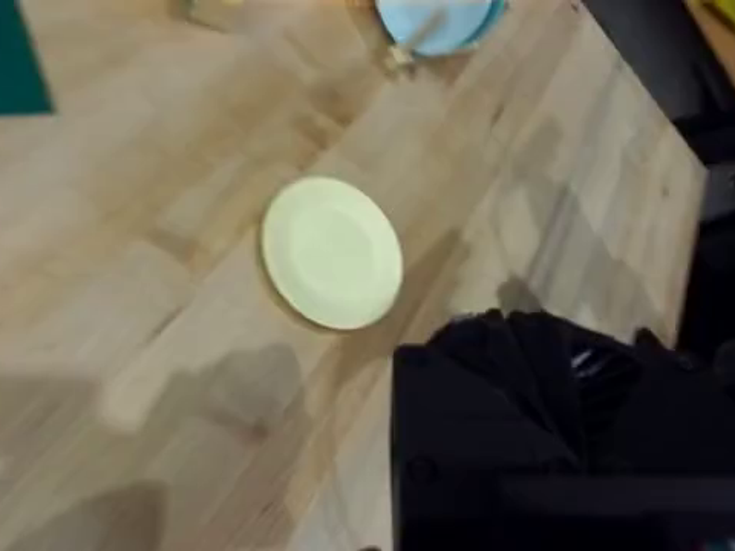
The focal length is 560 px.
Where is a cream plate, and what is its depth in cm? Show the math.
Location: (333, 251)
Edge pixels: (274, 196), (388, 310)
Size in the image = sqrt((388 - 274)^2 + (310 - 196)^2) = 161 px
True size ≈ 11.6 cm
Distance from the camera = focal length * true size / size in the image = 560 * 11.6 / 161 = 40.3 cm
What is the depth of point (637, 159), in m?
0.737
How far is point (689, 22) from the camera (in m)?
1.563
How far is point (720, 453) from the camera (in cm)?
13.2
